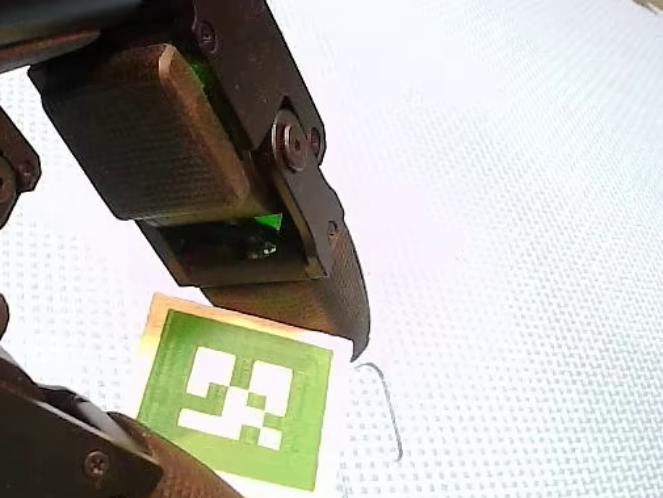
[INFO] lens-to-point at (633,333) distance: 12.2 in
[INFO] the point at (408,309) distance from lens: 10.9 in
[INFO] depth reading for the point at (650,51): 19.9 in
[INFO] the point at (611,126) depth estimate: 16.2 in
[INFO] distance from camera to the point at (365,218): 11.7 in
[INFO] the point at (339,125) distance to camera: 12.9 in
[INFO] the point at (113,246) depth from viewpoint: 9.9 in
